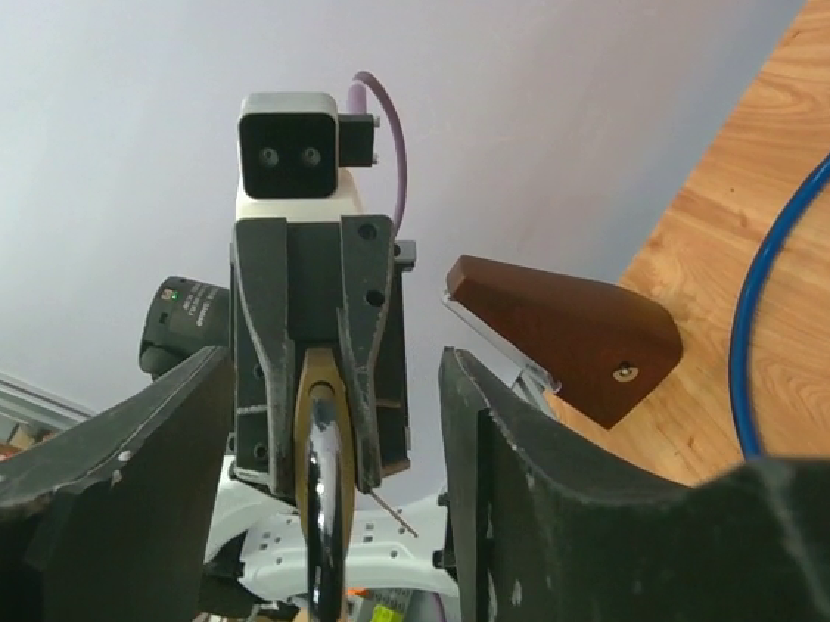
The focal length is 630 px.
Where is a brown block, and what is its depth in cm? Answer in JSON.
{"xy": [568, 332], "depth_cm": 54.3}
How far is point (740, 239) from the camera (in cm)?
53.7
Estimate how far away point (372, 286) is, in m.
0.238
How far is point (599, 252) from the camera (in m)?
0.722
